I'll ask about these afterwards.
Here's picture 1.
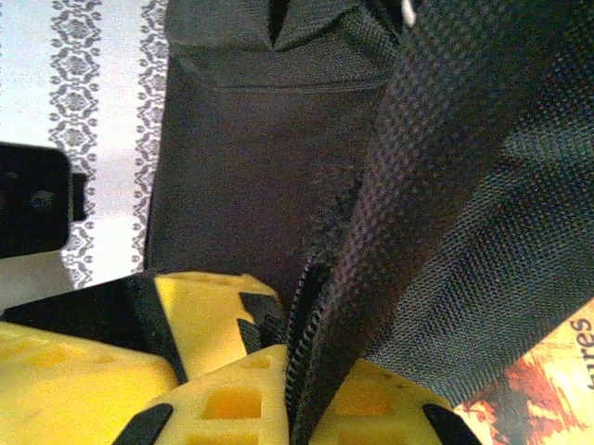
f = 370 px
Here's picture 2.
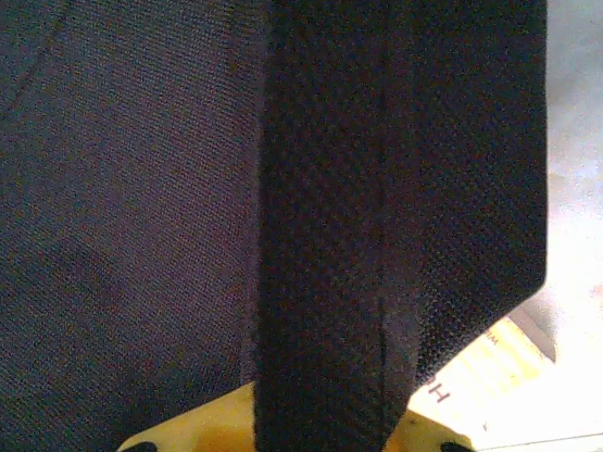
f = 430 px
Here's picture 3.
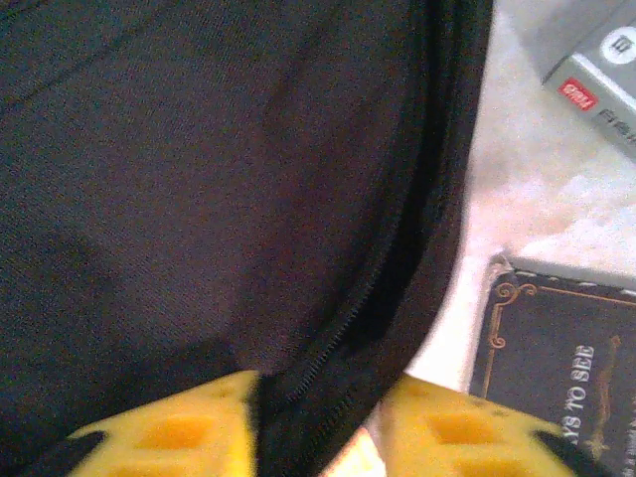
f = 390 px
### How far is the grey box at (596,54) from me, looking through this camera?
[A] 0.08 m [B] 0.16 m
B

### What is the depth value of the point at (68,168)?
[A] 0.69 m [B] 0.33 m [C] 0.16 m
C

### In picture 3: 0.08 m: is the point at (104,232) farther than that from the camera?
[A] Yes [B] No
A

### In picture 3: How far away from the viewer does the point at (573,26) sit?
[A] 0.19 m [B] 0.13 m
A

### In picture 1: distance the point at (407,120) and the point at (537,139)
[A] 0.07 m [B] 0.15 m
A

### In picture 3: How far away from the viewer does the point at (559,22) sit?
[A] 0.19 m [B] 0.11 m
A

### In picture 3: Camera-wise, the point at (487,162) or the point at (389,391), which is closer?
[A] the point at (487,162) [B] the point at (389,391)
B

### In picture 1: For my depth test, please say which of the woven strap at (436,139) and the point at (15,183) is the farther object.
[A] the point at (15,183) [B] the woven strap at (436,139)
A

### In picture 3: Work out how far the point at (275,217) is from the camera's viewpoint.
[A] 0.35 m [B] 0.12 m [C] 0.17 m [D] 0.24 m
C

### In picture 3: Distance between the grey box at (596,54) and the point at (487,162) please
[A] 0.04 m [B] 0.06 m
B

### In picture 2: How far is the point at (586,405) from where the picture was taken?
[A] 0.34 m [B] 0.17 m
B

